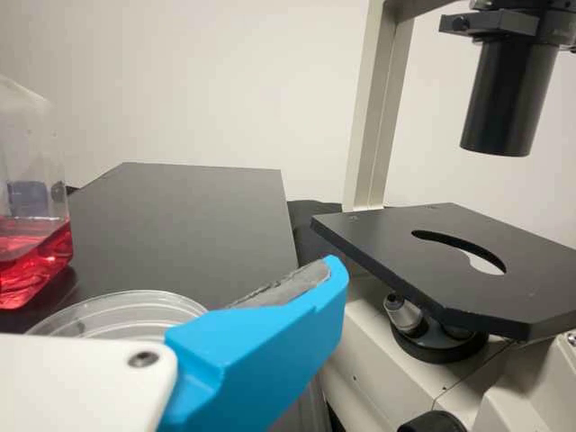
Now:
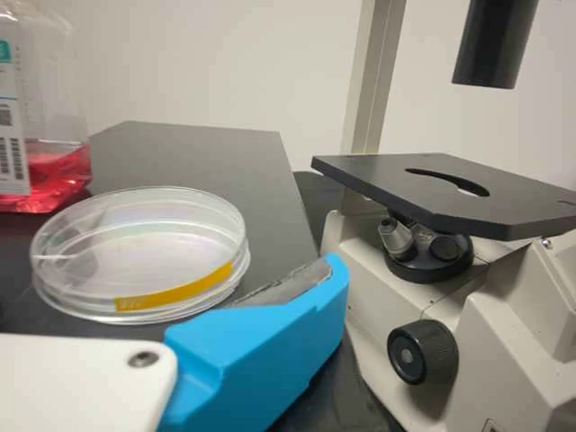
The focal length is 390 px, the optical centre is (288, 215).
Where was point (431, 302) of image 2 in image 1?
[444, 389]
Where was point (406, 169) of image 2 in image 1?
[413, 232]
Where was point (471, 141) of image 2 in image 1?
[479, 168]
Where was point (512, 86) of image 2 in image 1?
[527, 153]
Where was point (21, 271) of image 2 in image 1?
out of view
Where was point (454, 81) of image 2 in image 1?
[462, 145]
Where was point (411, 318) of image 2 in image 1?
[423, 409]
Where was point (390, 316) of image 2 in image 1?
[400, 401]
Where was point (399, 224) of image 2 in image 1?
[406, 302]
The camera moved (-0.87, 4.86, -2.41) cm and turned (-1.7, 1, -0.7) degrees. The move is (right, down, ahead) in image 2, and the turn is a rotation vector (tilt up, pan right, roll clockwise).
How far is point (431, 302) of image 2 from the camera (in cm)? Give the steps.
Same point in image 1: (444, 389)
Lens distortion: small
Without the rotation = (444, 389) rotated by (1.7, -1, 0.7) degrees = (432, 376)
Disparity in y = 376 - 302 = 74 px
Pixels from centre = 376 - 215 = 161 px
Depth = (focal length · move down - pixels from centre · move ahead) / disparity = (390 · 4.86 - 161 · (-2.41)) / 74 = (1895.4 - (-388.01)) / 74 = 2283.41 / 74 = 30.9 cm
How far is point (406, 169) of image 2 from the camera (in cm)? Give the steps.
Same point in image 1: (413, 232)
Lens distortion: small
Without the rotation = (413, 232) rotated by (1.7, -1, 0.7) degrees = (405, 222)
Disparity in y = 222 - 169 = 53 px
Pixels from centre = 222 - 215 = 7 px
Depth = (focal length · move down - pixels from centre · move ahead) / disparity = (390 · 4.86 - 7 · (-2.41)) / 53 = (1895.4 - (-16.87)) / 53 = 1912.27 / 53 = 36.1 cm
